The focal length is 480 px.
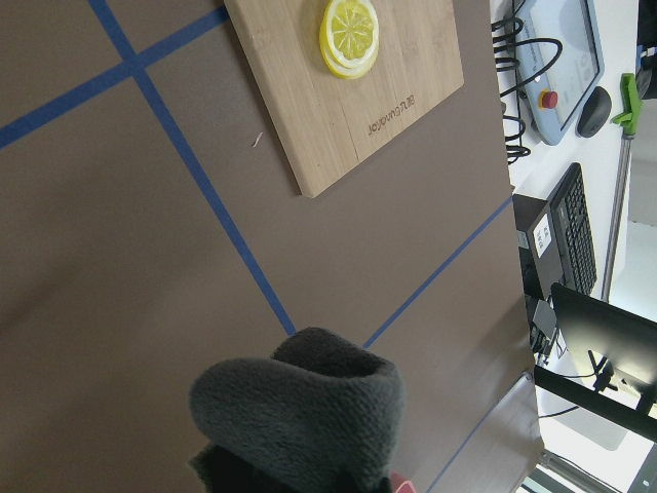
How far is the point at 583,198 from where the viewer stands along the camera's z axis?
109.1cm

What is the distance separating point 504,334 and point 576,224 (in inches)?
16.80

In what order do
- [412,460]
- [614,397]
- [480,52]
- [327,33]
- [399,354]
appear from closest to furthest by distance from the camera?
[327,33], [480,52], [399,354], [412,460], [614,397]

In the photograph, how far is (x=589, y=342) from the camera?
0.901 metres

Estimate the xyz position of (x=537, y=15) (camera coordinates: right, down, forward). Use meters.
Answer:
(0.329, -0.369, 0.752)

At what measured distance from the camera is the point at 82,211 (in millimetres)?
329

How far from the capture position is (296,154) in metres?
0.415

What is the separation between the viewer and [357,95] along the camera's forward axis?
0.439m

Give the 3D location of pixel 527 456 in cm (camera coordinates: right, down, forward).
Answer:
(46.2, 48.3, 111.1)

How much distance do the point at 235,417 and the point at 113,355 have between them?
252 millimetres

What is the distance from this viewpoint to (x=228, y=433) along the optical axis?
0.165 metres

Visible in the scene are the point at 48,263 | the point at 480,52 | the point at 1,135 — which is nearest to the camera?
the point at 1,135

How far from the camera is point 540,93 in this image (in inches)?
32.09

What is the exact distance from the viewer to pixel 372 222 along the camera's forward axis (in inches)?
20.72

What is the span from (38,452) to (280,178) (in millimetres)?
287

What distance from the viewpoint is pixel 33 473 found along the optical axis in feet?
1.176

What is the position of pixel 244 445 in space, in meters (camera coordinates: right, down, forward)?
(-0.029, 0.067, 0.164)

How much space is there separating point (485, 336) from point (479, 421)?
0.195 m

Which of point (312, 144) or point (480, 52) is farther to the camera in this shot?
point (480, 52)

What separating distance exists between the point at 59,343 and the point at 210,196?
15.5 centimetres

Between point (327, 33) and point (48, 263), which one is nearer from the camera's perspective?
point (48, 263)

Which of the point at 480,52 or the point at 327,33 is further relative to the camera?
the point at 480,52

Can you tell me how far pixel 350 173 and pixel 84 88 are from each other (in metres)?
0.253
